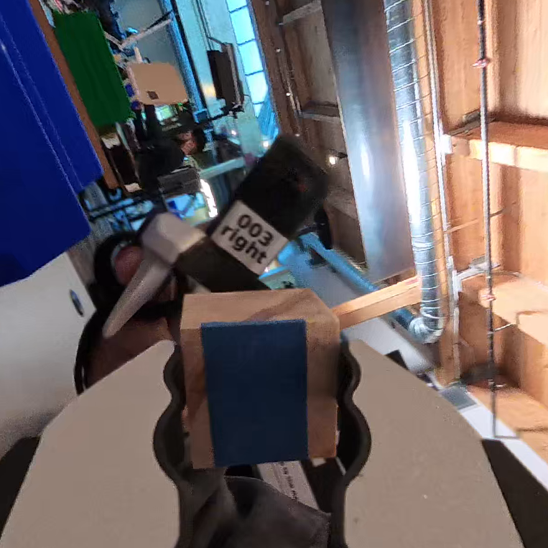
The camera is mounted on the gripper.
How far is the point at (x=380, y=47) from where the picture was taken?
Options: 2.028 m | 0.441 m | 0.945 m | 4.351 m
4.351 m
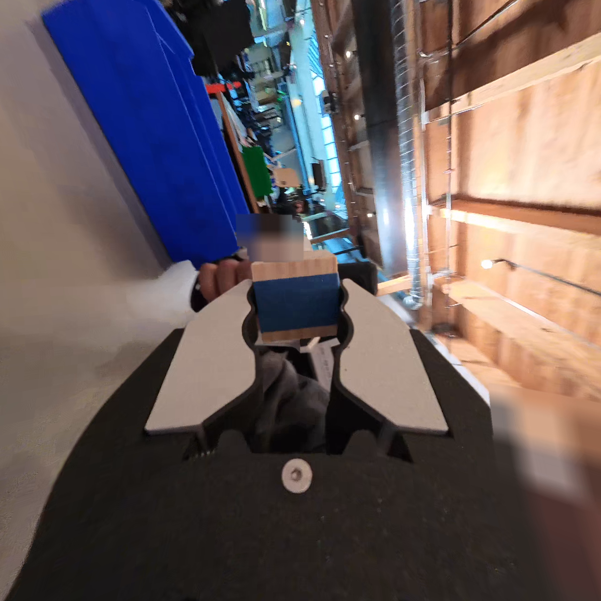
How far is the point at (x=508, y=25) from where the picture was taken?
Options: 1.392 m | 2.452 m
2.452 m
